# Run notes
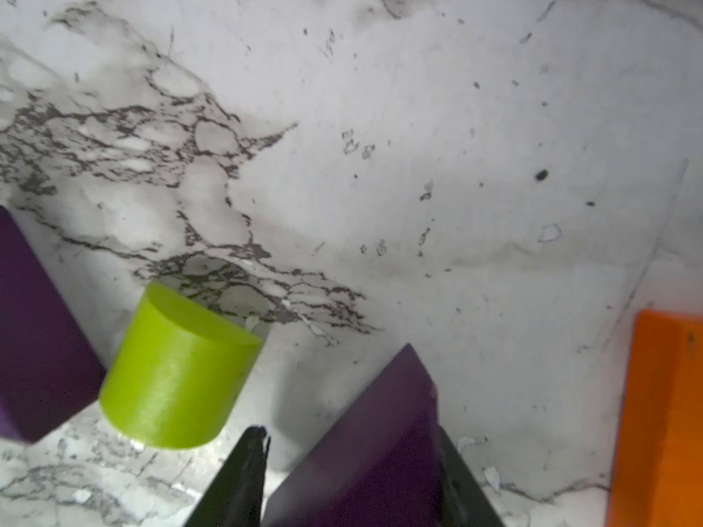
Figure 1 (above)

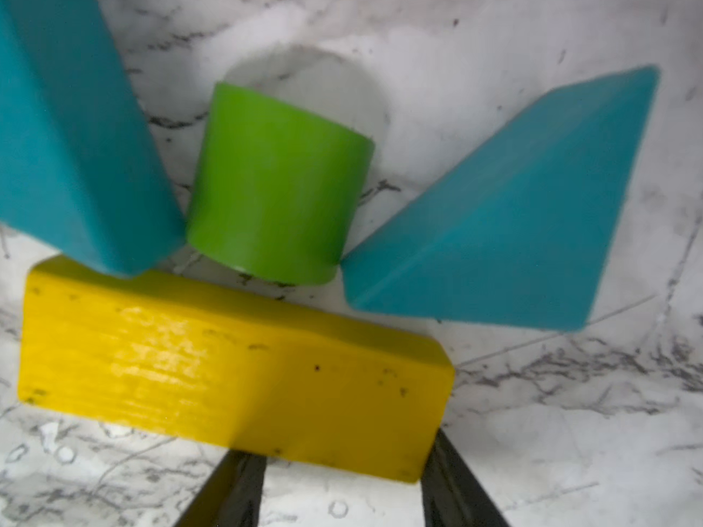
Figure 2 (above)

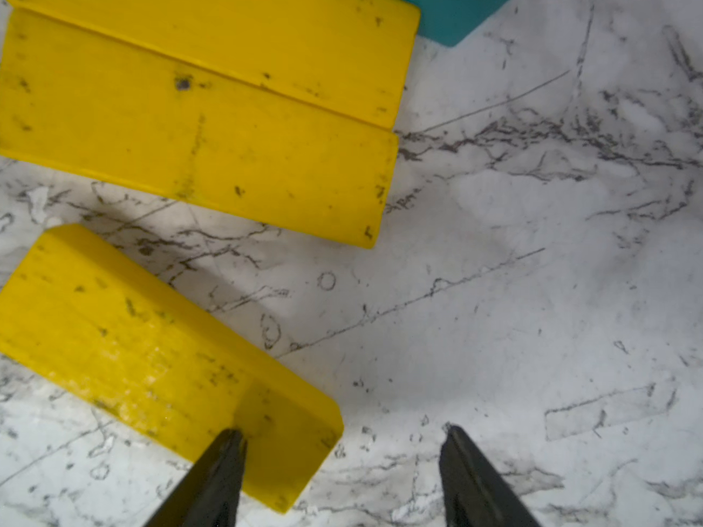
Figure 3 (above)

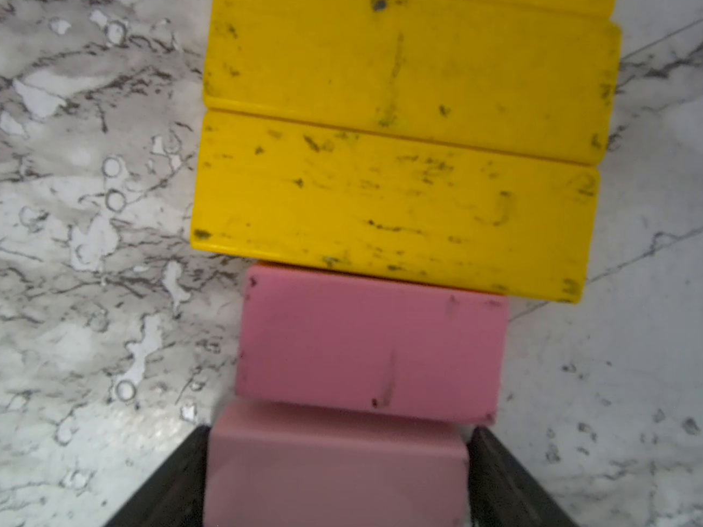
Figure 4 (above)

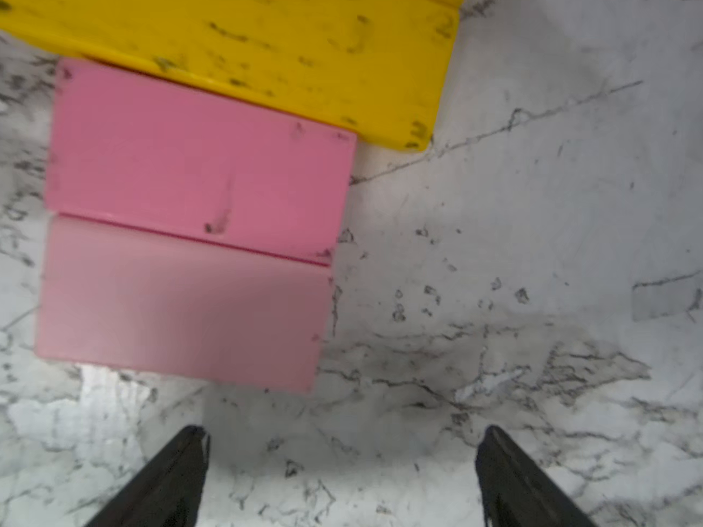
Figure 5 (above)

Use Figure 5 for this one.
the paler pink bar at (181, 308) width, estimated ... 29 mm
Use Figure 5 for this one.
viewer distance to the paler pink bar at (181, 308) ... 80 mm
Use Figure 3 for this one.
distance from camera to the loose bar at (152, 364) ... 89 mm
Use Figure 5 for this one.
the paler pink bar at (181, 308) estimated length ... 60 mm
